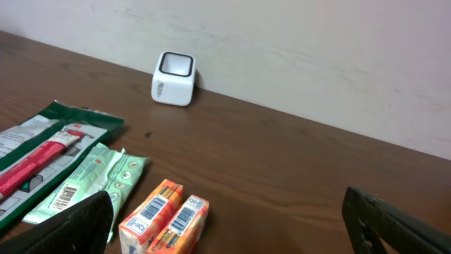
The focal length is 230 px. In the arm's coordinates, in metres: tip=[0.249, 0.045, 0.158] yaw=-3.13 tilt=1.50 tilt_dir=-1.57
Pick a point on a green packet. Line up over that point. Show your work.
Green packet: at (108, 171)
Going straight down, the gripper lands: below the image
Offset right in the image ≈ -0.121 m
Offset up in the image ≈ 0.154 m
Image right, in the arm's axes = (cos(yaw), sin(yaw)) = (cos(-3.13), sin(-3.13)) = (-1.000, -0.012)
Image up, in the arm's axes = (-sin(yaw), cos(yaw)) = (0.012, -1.000)
Move = offset right * image right + offset up * image up = -0.121 * (-1.000, -0.012) + 0.154 * (0.012, -1.000) = (0.123, -0.153) m
Goal = tip + move = (0.249, 0.045) + (0.123, -0.153) = (0.372, -0.108) m
Length of the move = sqrt(0.123^2 + (-0.153)^2) = 0.196 m
Lined up already (within 0.02 m)? 0.196 >= 0.02, so no
